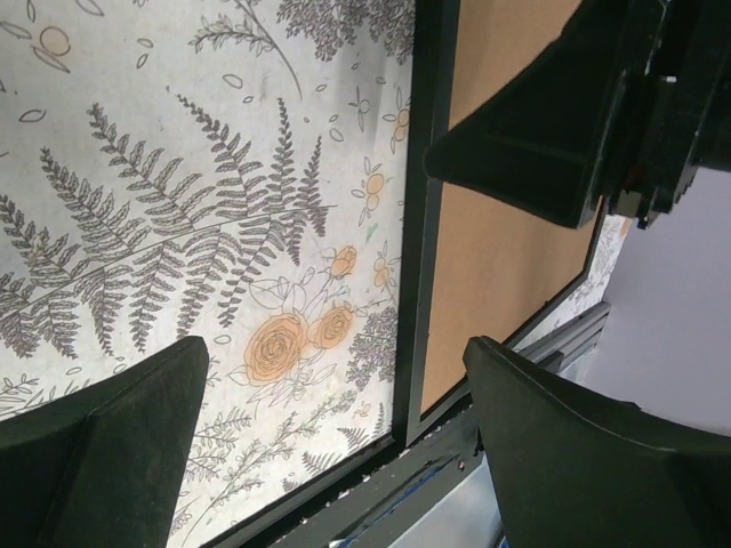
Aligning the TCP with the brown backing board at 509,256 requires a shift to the right.
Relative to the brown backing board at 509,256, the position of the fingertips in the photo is lower.
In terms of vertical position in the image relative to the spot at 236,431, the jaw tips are further up.
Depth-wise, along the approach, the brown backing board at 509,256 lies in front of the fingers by 192 millimetres.
